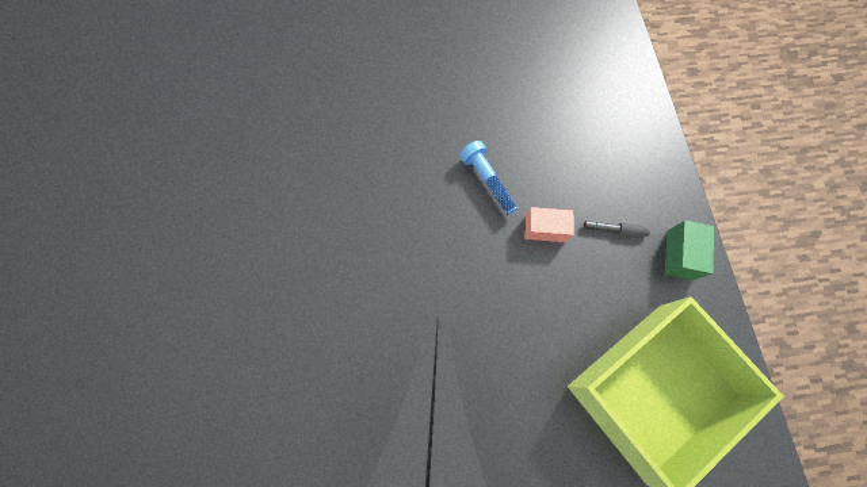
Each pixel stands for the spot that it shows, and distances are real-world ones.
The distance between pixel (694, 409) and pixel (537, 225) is 7.2 inches.
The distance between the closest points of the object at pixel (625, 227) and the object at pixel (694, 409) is 2.3 inches.
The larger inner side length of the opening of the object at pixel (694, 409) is 3.8 inches.
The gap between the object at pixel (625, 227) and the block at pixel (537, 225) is 0.6 inches.
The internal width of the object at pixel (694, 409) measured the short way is 3.1 inches.
